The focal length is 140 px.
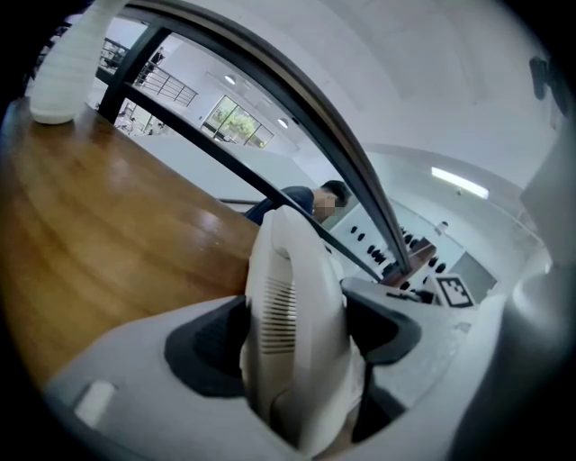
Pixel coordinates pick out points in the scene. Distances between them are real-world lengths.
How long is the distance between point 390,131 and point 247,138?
6.36 meters

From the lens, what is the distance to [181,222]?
6.23 inches

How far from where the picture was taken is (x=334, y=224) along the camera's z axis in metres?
4.36

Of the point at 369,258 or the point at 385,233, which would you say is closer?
the point at 385,233

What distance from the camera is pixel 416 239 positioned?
269.3 cm

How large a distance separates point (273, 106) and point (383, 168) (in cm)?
558.1

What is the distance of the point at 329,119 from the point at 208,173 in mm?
1799

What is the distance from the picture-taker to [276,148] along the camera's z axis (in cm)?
635.9

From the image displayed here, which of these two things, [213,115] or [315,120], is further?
[213,115]

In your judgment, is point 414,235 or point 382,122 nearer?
point 382,122

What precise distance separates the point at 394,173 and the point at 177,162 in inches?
205.59

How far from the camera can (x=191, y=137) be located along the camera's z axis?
23.6 centimetres

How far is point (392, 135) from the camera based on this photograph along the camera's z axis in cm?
169.8

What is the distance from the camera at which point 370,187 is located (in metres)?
0.40

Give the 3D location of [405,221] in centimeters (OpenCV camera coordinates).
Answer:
(306.1, -23.6, 309.1)

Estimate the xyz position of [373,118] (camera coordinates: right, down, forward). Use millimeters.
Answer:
(1807, -2529, 2297)

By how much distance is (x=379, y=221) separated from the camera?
516 mm
